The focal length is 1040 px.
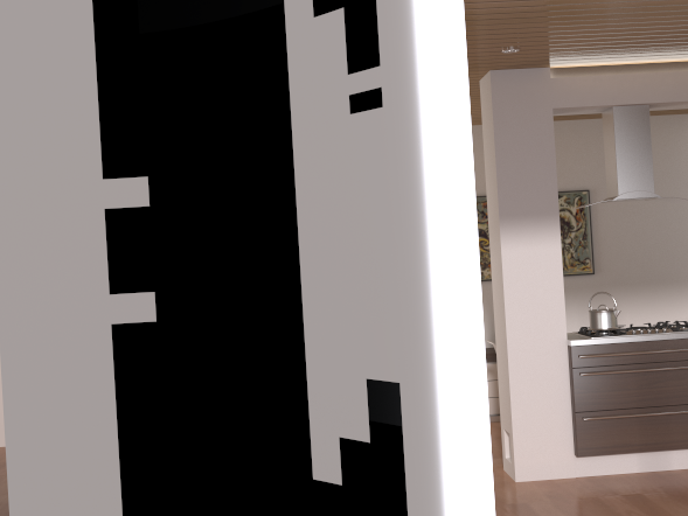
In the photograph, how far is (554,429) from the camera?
6.77 m

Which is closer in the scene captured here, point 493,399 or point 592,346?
point 592,346

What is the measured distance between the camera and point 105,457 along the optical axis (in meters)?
3.23

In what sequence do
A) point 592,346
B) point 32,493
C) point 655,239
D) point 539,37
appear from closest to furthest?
point 32,493
point 539,37
point 592,346
point 655,239

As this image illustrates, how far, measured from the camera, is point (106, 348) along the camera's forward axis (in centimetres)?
323

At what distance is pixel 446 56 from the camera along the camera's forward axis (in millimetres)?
3297

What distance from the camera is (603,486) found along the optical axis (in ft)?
21.3

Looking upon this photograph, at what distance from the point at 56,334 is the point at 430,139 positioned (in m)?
1.31

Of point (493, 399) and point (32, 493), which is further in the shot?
point (493, 399)

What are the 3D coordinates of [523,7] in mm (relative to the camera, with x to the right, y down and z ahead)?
(879, -1223, 5025)

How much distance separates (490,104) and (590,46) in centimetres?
90

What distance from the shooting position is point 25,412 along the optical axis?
10.6 ft

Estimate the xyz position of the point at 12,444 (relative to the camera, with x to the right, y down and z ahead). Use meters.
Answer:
(-1.02, 0.57, 3.22)

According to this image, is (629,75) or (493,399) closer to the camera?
(629,75)

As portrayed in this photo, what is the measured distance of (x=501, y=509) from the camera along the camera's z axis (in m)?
6.08

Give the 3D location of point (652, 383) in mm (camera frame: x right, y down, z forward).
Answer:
(2011, 818, 6717)

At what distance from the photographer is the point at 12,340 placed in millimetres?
3217

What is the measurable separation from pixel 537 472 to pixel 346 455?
3.81 meters

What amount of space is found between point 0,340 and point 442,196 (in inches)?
56.7

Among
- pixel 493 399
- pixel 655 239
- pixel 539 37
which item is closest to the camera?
pixel 539 37

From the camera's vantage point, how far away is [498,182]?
676 centimetres

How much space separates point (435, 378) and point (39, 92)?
152cm

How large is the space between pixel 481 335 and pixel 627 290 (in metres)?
6.84
